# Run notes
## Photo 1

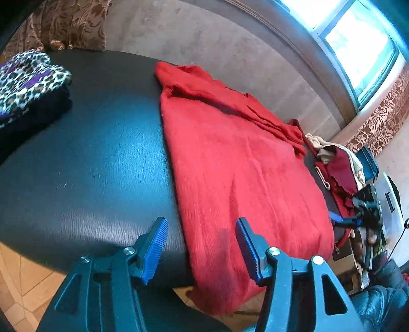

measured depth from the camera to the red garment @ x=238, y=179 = 7.5 inches.
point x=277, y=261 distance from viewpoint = 2.6 inches.
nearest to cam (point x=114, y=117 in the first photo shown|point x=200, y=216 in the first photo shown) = Point x=200, y=216 in the first photo shown.
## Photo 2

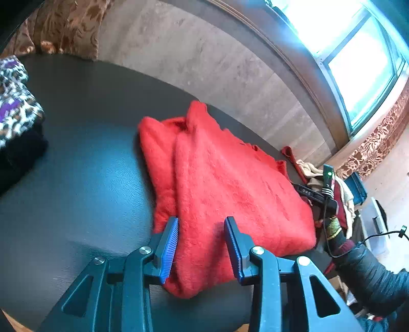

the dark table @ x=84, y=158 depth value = 6.0 inches.
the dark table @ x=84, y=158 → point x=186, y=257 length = 6.4 inches.
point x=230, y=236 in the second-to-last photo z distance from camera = 5.6 inches.
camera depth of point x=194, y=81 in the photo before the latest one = 10.5 inches.
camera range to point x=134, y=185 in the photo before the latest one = 5.5 inches.
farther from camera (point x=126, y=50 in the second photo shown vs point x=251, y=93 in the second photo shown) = Point x=251, y=93 in the second photo shown.
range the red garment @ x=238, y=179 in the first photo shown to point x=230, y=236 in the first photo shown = 3.0 inches.
